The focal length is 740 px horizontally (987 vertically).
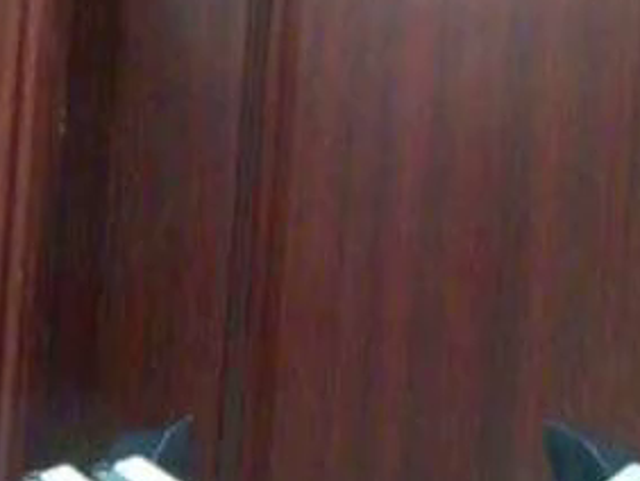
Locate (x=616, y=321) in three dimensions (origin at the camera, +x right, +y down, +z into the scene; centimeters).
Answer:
(25.0, 5.0, 61.6)

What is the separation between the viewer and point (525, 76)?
62.3 cm

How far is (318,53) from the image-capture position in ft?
2.106

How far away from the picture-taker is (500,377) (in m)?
0.628

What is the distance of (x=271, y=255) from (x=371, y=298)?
9.1 centimetres

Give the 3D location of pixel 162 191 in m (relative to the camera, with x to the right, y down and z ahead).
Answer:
(-0.137, -0.033, 0.655)

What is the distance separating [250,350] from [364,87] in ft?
0.650

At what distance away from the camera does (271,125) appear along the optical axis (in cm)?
64.6

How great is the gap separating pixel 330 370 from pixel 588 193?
24.7cm

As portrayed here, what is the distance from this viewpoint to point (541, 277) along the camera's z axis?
62.3cm

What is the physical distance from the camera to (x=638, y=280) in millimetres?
613

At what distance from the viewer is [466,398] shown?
0.632 m

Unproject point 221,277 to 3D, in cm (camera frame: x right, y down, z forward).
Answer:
(-8.5, 2.4, 65.1)

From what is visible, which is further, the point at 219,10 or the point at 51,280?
the point at 219,10

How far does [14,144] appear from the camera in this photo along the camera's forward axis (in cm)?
55.6

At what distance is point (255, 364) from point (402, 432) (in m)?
0.135

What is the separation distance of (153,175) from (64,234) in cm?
9.1

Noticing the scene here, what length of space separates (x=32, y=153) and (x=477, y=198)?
359mm

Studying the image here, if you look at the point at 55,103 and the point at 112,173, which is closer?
the point at 55,103

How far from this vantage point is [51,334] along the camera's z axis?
1.927ft

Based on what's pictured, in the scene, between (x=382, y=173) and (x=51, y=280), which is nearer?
(x=51, y=280)
